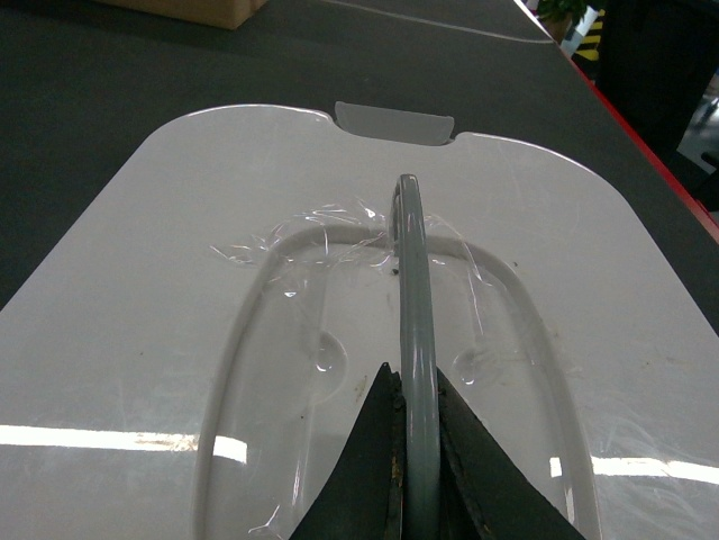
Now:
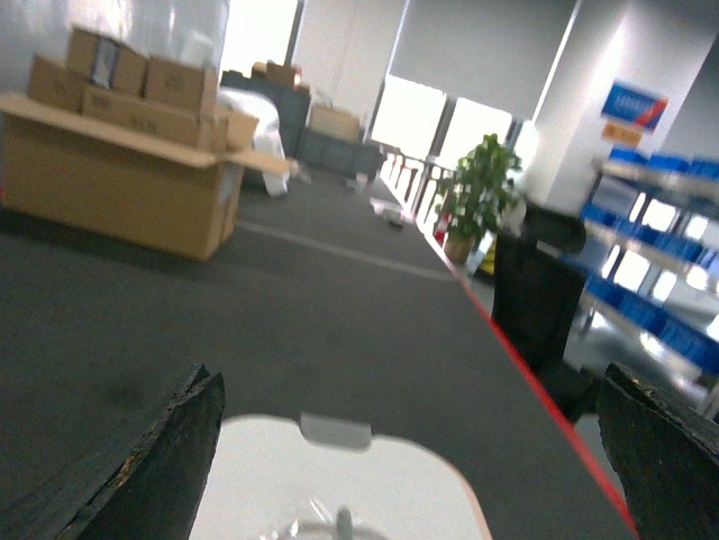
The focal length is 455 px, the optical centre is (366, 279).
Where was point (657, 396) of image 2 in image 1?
on the gripper
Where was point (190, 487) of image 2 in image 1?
on the gripper
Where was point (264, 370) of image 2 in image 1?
hidden
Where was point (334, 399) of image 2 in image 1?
hidden
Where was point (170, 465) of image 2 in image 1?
on the gripper
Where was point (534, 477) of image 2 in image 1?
hidden
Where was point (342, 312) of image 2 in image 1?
[403, 80]
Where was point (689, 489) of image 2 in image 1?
on the gripper
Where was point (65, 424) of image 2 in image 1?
[77, 199]
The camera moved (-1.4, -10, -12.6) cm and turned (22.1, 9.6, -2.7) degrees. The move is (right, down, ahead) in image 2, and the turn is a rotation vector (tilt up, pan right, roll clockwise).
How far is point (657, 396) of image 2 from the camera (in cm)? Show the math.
Same point in image 1: it moves with the camera, so can't triangulate
Depth ≈ 8.3 cm
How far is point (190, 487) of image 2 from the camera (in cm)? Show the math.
Same point in image 1: it moves with the camera, so can't triangulate
Depth ≈ 9.2 cm
